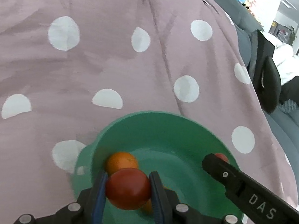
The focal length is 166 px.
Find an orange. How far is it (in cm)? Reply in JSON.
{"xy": [122, 162], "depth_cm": 21.4}
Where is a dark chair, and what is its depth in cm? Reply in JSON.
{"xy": [266, 85], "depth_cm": 63.4}
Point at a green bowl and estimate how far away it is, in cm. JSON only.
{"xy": [183, 131], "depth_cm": 25.5}
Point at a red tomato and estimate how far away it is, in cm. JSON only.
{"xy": [128, 192], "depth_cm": 10.2}
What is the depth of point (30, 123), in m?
0.249
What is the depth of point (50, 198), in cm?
19.2
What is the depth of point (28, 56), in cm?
24.2
